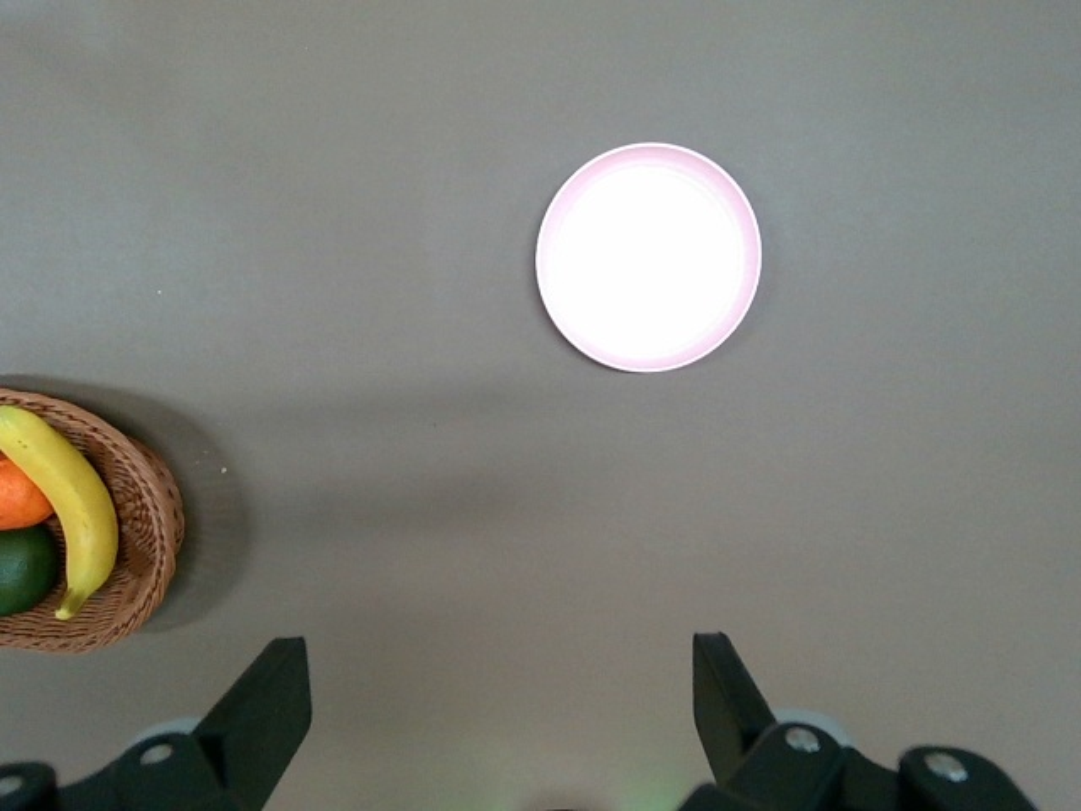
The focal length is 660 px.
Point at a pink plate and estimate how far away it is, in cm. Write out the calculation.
Position in the image: (649, 255)
Opposite edges: (647, 142), (647, 372)
Span in the image = 372 − 142 = 230 px
Real span ≈ 19.9 cm
Distance from the camera = focal length × real span / span in the image = 660 × 19.9 / 230 = 57.1 cm
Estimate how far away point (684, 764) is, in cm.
68.5
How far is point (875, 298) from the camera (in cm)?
59.4
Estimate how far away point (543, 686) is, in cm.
67.3
